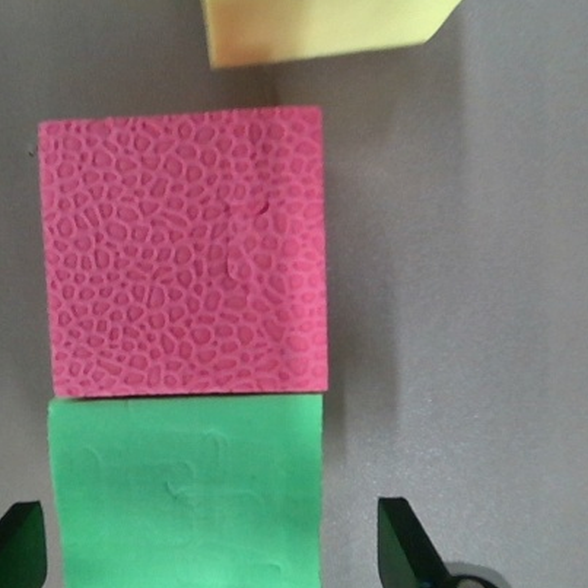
### Does nudging the yellow block seen at column 276, row 6 on its left side, as the camera sees it, move it closer or farther, relative to the pink block seen at column 184, row 242?
farther

### If a push sent the yellow block seen at column 276, row 6 sliding toward the pink block seen at column 184, row 242, which direction would it head from the camera's viewpoint, left or right?
left

### If the image were displayed upside down on a monitor, which of the green block seen at column 188, row 495 or the yellow block seen at column 276, row 6 would a viewer see further down the screen?
the yellow block

### From the camera's own point of view, is the green block seen at column 188, row 495 toward its left or right?
left

